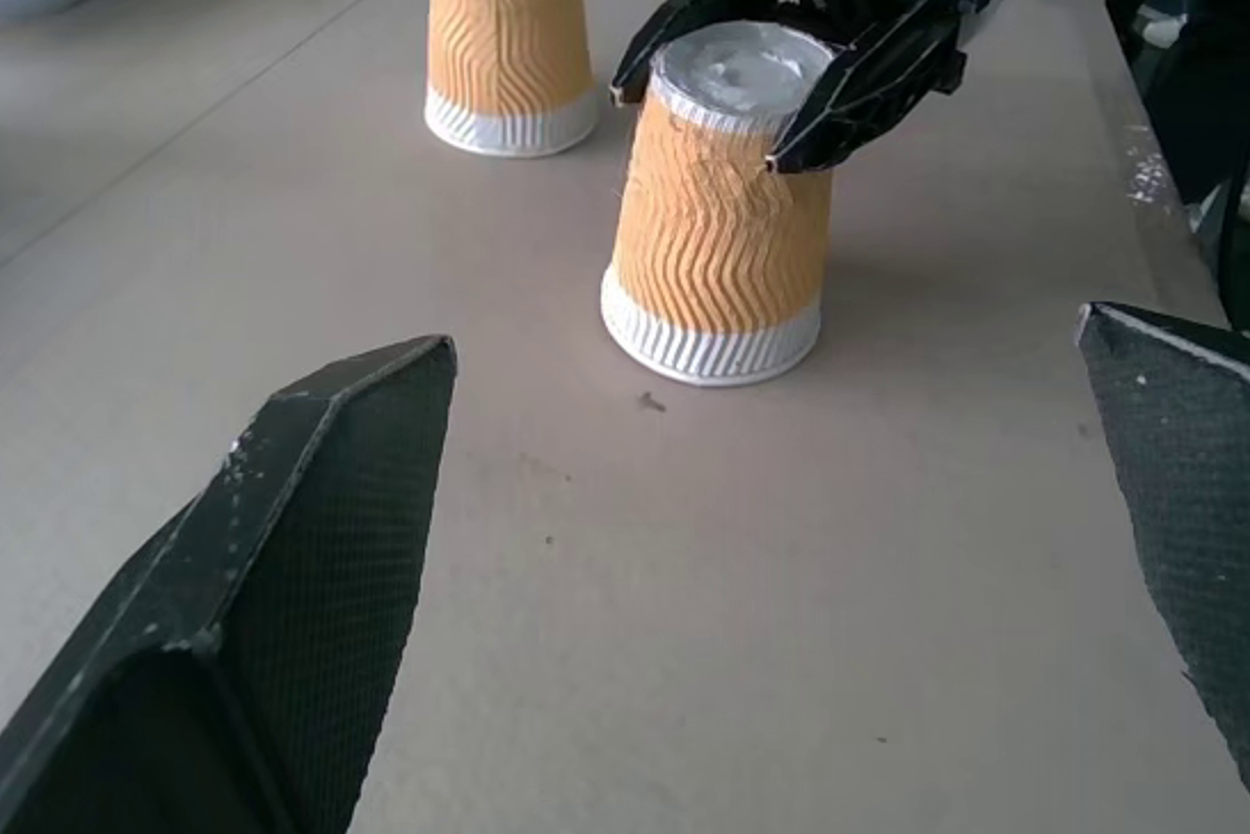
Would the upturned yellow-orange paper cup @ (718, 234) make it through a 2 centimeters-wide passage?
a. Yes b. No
b. No
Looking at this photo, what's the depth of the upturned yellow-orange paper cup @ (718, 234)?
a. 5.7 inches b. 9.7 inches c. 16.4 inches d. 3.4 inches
b. 9.7 inches
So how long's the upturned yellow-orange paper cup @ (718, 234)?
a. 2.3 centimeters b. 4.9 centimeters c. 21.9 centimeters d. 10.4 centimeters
d. 10.4 centimeters
